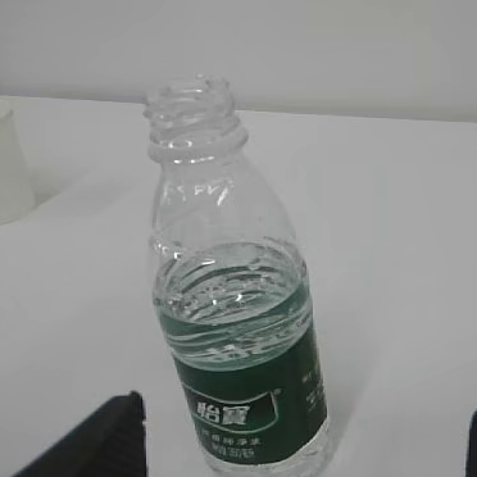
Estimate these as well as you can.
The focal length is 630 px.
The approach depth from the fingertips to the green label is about 10 cm.
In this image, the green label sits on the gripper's left.
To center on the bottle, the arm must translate left.
